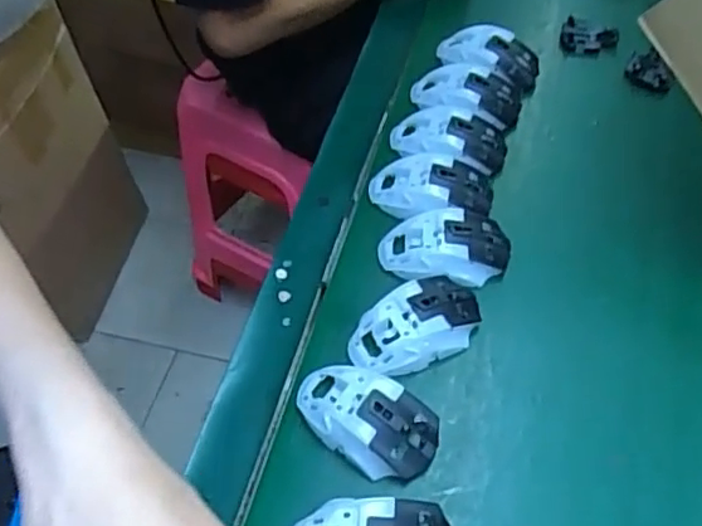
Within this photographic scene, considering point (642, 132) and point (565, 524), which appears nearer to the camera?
point (565, 524)

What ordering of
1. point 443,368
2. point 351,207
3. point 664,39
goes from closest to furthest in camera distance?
point 664,39
point 443,368
point 351,207

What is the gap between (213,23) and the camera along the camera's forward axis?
0.802m

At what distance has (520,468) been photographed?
54.3cm

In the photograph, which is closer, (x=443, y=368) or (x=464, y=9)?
(x=443, y=368)

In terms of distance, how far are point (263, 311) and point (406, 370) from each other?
13.9 cm

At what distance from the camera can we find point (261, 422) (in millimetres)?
583

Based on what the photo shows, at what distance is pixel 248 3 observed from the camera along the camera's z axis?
805 millimetres

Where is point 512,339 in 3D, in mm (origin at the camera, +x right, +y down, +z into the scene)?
(140, 66, 604)

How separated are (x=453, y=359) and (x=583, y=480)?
13.9cm

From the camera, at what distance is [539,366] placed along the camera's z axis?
1.929ft

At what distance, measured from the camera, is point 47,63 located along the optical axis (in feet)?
3.916

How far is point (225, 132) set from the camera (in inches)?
44.90

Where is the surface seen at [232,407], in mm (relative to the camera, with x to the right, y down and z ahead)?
(-95, 117, 588)

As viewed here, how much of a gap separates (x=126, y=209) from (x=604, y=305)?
1.235 metres

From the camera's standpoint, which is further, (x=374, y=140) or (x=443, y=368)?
(x=374, y=140)

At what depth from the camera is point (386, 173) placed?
69.5 cm

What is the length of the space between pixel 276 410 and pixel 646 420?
0.976 feet

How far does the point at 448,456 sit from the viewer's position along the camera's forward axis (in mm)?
549

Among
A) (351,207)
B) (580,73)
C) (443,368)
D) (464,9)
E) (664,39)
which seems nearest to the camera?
(664,39)

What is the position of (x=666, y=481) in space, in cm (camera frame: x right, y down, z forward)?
(24.1, 16.7, 52.6)

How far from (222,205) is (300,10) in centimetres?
83.8

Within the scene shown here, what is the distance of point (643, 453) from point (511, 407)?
107 millimetres
